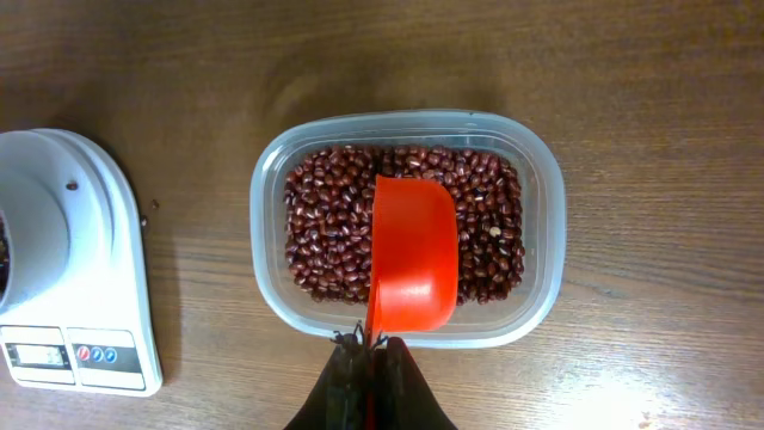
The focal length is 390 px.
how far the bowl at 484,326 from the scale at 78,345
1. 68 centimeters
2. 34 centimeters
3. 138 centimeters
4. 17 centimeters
2

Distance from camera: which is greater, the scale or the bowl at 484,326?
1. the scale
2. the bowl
1

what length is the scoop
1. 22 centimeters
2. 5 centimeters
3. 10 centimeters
2

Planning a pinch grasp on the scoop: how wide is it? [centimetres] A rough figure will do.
3 centimeters

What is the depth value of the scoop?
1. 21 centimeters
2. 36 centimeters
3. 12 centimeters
3

